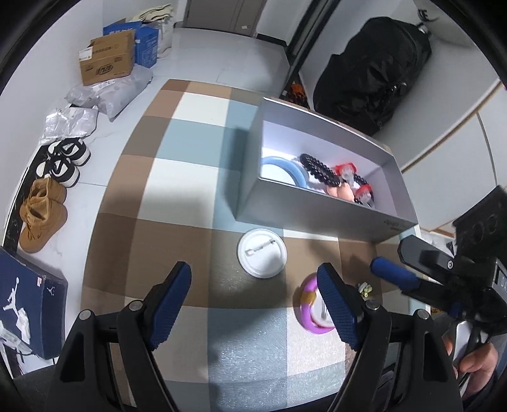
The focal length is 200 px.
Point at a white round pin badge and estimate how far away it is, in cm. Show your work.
Location: (262, 254)
Endpoints: (250, 230), (273, 276)
Size in the image = √((273 - 250)² + (276 - 230)²) = 51 px
Real size ≈ 4.3 cm
Distance from the camera = focal length · real size / size in the image = 200 · 4.3 / 51 = 16.9 cm
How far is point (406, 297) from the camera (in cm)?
18.8
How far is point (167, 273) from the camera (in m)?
0.131
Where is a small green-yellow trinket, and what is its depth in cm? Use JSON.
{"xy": [365, 289], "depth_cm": 16.6}
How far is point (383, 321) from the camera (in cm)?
5.7
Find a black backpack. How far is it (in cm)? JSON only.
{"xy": [371, 73], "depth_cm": 31.0}
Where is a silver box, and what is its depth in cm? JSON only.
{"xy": [317, 206], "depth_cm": 13.5}
